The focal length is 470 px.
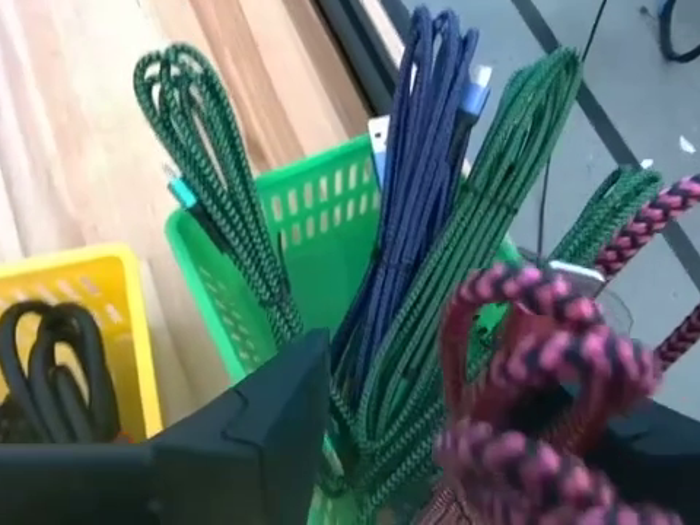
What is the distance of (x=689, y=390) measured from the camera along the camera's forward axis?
3.691 ft

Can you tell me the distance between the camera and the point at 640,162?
1.332 metres

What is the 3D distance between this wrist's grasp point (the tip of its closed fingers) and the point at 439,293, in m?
0.069

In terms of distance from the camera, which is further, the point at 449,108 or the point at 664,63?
the point at 664,63

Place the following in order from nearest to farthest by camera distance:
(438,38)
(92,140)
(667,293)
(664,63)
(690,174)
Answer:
(438,38), (92,140), (667,293), (690,174), (664,63)

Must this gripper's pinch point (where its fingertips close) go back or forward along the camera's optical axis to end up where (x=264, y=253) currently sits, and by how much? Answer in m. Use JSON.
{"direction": "forward", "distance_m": 0.059}

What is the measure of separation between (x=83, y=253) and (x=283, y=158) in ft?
0.378

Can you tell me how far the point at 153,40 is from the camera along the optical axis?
263mm

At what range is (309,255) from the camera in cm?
22.6

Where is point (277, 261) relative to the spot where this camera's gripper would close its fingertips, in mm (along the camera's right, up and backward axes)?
(-41, 19, -63)

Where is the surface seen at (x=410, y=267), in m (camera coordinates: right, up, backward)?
(0.023, -0.002, -0.177)

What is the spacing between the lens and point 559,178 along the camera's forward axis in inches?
50.39

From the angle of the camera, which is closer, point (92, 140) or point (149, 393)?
point (149, 393)

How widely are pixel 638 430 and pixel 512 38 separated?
1.628 m

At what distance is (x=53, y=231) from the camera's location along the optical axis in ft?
0.726

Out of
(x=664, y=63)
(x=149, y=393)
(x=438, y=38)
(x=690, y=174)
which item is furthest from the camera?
(x=664, y=63)

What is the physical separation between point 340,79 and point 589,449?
0.809 ft

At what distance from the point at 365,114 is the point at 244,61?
73 millimetres

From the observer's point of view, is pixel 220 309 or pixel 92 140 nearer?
pixel 220 309

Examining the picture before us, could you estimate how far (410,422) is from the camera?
6.51 inches

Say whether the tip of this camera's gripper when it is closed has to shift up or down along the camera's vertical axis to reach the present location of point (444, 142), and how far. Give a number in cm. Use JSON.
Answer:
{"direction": "up", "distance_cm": 6.2}

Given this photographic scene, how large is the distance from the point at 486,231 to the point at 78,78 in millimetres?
222

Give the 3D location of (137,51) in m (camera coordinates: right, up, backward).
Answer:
(-0.114, 0.114, -0.259)

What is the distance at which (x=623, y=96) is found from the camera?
1.406m

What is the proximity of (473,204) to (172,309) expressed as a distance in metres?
0.139

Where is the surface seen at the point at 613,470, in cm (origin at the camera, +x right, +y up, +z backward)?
(3.5, -2.8, -6.1)

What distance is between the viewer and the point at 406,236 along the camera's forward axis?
175mm
